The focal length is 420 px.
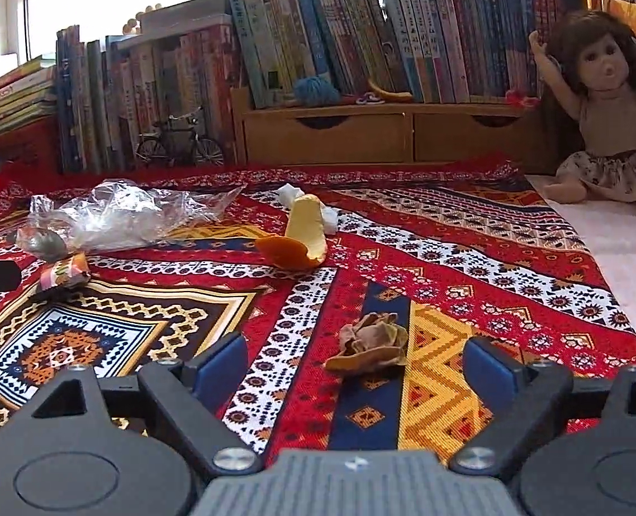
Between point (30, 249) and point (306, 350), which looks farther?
point (30, 249)

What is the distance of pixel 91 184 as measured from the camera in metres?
0.61

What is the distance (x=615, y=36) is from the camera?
0.33 meters

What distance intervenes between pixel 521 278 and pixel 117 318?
0.28m

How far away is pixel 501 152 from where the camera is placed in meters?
0.51

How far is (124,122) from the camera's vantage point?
628mm

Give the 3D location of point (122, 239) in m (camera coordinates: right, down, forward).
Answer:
(-0.174, -0.015, 0.342)

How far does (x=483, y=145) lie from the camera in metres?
0.52

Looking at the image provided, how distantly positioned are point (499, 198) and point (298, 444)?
34.6cm

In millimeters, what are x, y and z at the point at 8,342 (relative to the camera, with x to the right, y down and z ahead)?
(-228, 64, 239)

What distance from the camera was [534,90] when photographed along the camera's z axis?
0.50 meters

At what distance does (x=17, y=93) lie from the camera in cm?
58.4

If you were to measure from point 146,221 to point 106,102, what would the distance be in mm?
410

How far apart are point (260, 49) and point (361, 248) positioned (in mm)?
405

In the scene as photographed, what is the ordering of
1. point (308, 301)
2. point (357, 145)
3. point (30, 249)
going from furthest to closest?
point (357, 145), point (30, 249), point (308, 301)

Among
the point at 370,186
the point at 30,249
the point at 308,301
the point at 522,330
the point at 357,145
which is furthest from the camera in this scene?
the point at 357,145

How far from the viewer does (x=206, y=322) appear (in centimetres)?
25.8

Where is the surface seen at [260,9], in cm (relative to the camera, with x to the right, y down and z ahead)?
(-9.6, -37.4, 54.9)

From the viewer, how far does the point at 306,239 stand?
1.077 feet

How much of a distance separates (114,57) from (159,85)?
10.1cm

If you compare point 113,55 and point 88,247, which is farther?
point 113,55

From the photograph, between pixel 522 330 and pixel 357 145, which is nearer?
pixel 522 330

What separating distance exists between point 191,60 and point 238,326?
1.631 ft
